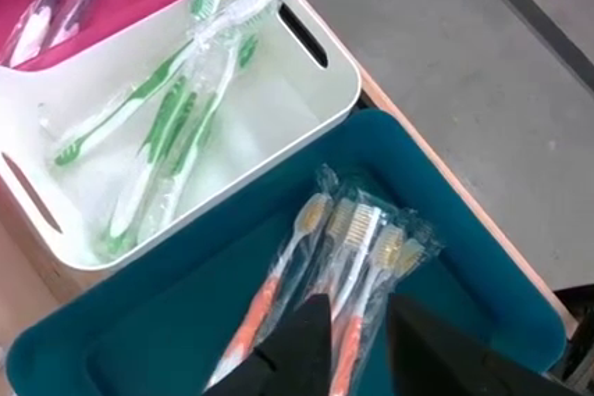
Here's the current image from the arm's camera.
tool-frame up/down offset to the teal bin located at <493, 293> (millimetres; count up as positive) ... -81
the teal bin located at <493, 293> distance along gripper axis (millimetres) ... 172
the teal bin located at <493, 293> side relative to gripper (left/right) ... right
